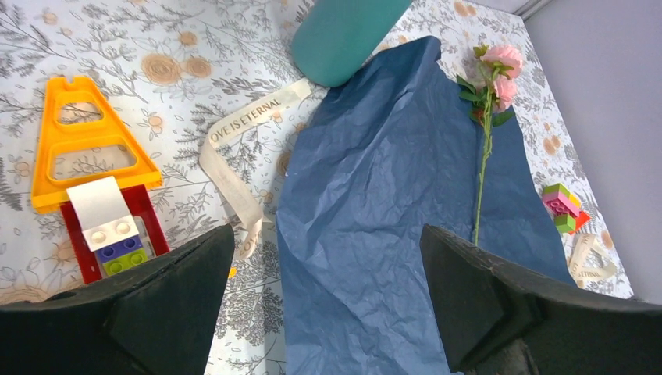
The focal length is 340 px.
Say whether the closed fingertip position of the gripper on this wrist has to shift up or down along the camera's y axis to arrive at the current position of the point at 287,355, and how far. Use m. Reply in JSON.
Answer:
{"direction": "down", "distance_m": 0.136}

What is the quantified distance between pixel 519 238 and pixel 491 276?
1.849ft

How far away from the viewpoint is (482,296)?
0.291ft

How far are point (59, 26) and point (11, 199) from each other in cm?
18.4

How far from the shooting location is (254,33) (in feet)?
1.466

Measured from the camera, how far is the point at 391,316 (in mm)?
415

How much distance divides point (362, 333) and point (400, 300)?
70mm

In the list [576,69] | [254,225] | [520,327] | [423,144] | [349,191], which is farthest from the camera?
[576,69]

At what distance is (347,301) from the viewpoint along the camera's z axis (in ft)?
1.290

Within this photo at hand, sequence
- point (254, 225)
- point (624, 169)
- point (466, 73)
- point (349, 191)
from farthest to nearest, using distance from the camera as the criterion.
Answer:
point (624, 169)
point (466, 73)
point (349, 191)
point (254, 225)

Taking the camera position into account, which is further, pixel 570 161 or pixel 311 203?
pixel 570 161

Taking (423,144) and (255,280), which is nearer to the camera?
(255,280)

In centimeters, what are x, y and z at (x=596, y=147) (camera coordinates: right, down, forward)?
(60.6, -10.1, 76.3)

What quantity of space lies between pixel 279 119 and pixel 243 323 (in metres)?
0.242

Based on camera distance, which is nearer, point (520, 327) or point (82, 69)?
point (520, 327)

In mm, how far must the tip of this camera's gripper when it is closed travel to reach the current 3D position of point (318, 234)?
241

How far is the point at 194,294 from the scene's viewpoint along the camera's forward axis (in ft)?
0.348

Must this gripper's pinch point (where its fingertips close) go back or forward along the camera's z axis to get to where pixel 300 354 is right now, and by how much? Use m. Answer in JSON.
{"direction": "forward", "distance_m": 0.171}

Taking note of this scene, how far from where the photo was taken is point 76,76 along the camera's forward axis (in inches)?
12.43

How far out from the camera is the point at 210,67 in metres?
0.402

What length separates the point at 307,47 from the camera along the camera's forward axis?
426 mm

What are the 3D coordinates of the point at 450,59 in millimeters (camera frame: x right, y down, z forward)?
(230, -255, 648)

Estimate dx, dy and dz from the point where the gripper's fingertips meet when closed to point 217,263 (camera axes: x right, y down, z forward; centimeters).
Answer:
(-4.1, 0.9, -2.3)

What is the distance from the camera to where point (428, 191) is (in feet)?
1.652

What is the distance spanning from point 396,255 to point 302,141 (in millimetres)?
192

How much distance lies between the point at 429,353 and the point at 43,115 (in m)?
0.492

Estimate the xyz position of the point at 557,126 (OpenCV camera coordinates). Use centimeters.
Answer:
(52.4, -15.1, 77.2)
